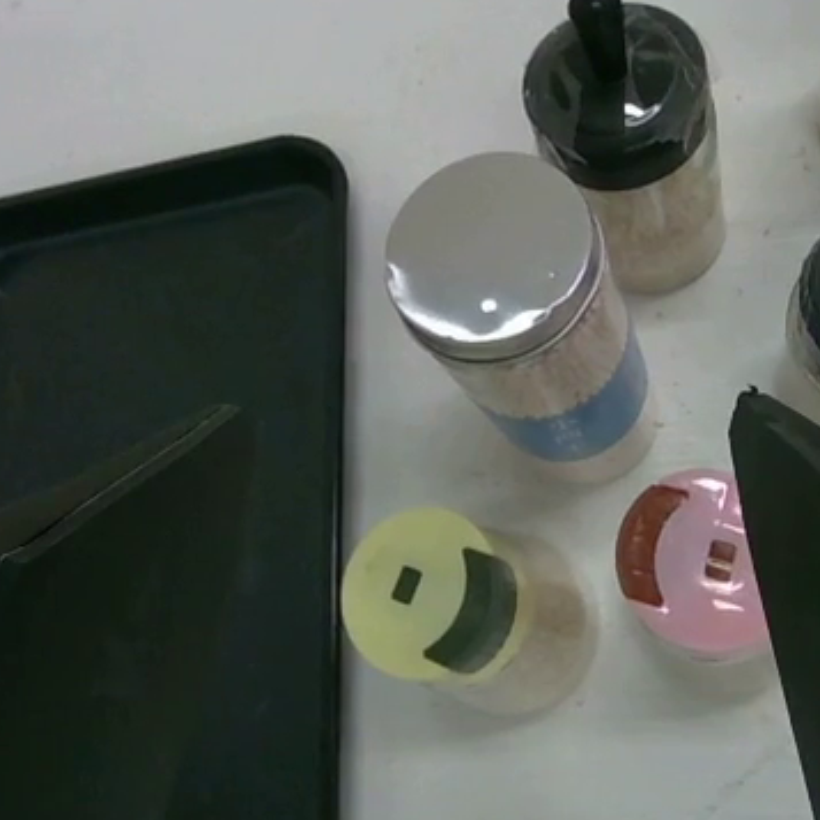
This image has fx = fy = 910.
Along the line the hand is pointing, how far ahead of the fingertips does the tray at [83, 313] lie?
a. 6.8 centimetres
b. 20.9 centimetres
c. 36.5 centimetres
d. 11.9 centimetres
b.
At what distance from the camera does the black-capped jar at [619, 102] appear?
a. 61.7 centimetres
b. 29.1 centimetres
c. 13.7 centimetres
d. 6.5 centimetres
b.
hmm, the black-capped jar at [619, 102]... left of my hand or right?
a. right
b. left
a.
Project the fingertip-to-silver-capped jar at [501, 290] vector onto the approach axis: how long is it?
a. 12.0 centimetres
b. 6.7 centimetres
c. 3.7 centimetres
b.
left or right for the tray at [83, 313]
a. right
b. left
b.
So if I just push forward from here, do I pass within 1.8 centimetres of the silver-capped jar at [501, 290]?
a. No
b. Yes
a.
